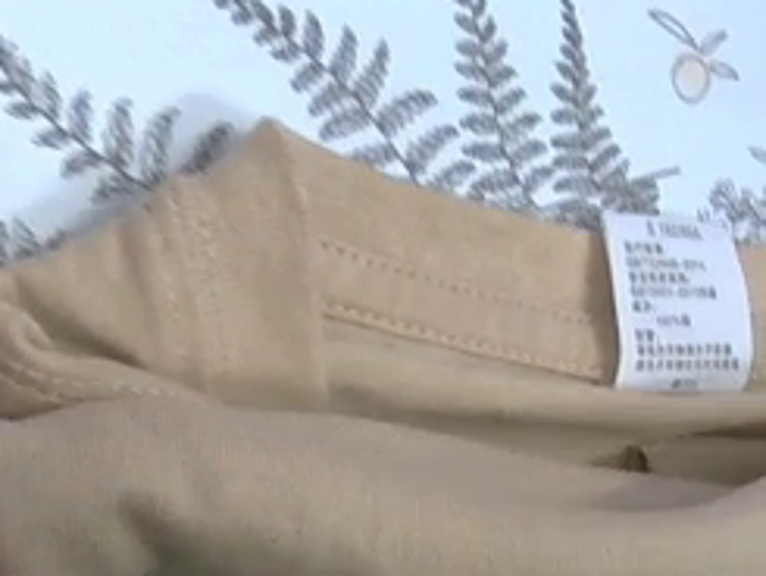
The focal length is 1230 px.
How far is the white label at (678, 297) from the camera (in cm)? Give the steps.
True span ≈ 2.9 cm
Opposite edges: (678, 220), (678, 389)
Span in pixels = 389 - 220 = 169 px
Depth = focal length · true span / span in pixels = 1230 · 2.9 / 169 = 21.1 cm
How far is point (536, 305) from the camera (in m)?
0.193
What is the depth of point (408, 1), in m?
0.184
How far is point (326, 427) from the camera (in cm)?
16.3
